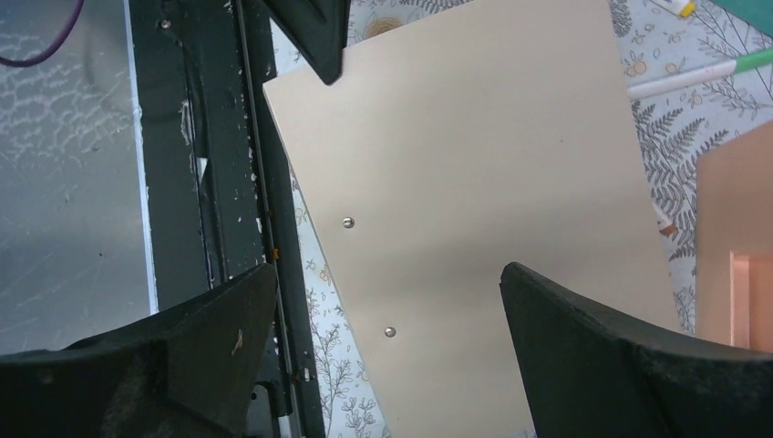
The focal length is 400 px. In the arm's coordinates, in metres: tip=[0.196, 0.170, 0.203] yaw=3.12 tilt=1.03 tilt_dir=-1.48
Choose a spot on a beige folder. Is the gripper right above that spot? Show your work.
Beige folder: pixel (465, 155)
Where the gripper would land: (424, 275)
Gap right in the image ≈ 0.030 m
Gap up in the image ≈ 0.078 m
Image right, in the arm's axes = (cos(yaw), sin(yaw)) = (cos(3.12), sin(3.12)) = (-1.000, 0.022)
Image up, in the arm's axes = (-sin(yaw), cos(yaw)) = (-0.022, -1.000)
Move = gap right · image right + gap up · image up = 0.030 · (-1.000, 0.022) + 0.078 · (-0.022, -1.000) = (-0.032, -0.077) m
Goal = tip + move = (0.196, 0.170) + (-0.032, -0.077) = (0.164, 0.093) m
Length of the move = √((-0.032)² + (-0.077)²) = 0.083 m
Lined up (within 0.02 m)? 0.083 ≥ 0.02, so no
